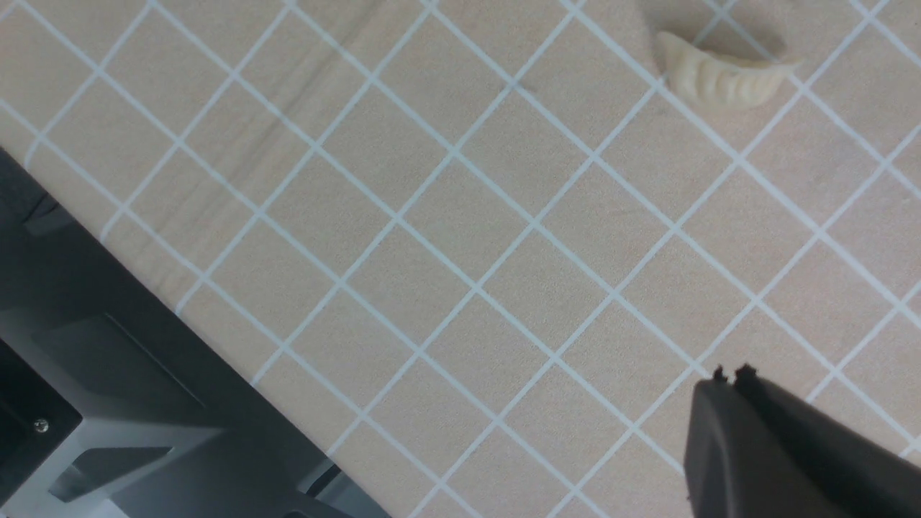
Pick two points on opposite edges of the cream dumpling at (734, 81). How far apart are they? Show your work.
True size ≈ 4.9 cm
Endpoints: (662, 67), (777, 90)
Apparent size = √((777 − 662)² + (90 − 67)²) = 117 px
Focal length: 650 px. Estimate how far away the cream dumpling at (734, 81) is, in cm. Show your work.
Distance = focal length × true size ÷ apparent size = 650 × 4.9 ÷ 117 = 27.2 cm
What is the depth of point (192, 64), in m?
0.303
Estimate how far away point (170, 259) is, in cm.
31.2
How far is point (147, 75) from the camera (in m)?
0.304
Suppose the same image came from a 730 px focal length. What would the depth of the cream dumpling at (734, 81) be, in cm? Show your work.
Distance = focal length × true size ÷ apparent size = 730 × 4.9 ÷ 117 = 30.6 cm
